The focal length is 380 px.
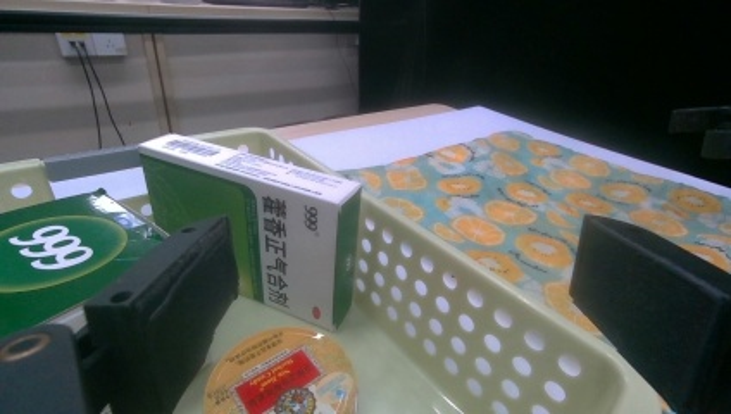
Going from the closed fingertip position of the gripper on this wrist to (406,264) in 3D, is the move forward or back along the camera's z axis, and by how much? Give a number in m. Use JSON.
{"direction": "forward", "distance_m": 0.091}

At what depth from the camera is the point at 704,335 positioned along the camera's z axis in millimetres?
60

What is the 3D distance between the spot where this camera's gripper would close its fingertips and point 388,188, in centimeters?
28.1

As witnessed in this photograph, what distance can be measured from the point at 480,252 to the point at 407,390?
0.139m

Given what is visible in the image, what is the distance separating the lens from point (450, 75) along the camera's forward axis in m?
1.319

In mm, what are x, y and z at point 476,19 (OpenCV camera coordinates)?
(350, -591, 1174)

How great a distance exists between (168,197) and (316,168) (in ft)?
0.315

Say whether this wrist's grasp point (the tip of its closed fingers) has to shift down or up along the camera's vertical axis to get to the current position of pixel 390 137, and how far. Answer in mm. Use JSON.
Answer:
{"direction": "up", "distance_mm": 109}

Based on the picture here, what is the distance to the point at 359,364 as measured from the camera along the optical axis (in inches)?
8.50

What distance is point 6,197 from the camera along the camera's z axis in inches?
8.45

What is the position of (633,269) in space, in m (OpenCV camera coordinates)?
(0.054, 0.013, 0.075)

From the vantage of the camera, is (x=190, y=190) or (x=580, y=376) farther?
(x=190, y=190)

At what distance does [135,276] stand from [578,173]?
0.522 meters

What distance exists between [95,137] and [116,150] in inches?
52.54

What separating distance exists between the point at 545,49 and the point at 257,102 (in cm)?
115.9

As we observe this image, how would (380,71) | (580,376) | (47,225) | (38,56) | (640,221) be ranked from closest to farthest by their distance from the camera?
(580,376) → (47,225) → (640,221) → (38,56) → (380,71)

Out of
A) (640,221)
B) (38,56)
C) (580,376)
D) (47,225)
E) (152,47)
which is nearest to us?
(580,376)

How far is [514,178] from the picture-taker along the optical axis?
0.449m

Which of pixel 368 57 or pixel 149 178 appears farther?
pixel 368 57

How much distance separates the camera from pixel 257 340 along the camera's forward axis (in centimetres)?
19.5

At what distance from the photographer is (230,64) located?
1499 mm

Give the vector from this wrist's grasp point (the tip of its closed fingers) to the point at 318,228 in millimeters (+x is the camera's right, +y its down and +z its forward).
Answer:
(-35, 4, 85)

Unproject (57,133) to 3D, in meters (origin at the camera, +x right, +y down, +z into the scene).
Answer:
(-1.024, -0.245, 1.233)

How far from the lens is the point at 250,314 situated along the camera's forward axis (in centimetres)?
23.9

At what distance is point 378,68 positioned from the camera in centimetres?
167.4

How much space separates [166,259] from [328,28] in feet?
4.343

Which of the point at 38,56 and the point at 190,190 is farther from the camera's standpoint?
the point at 38,56
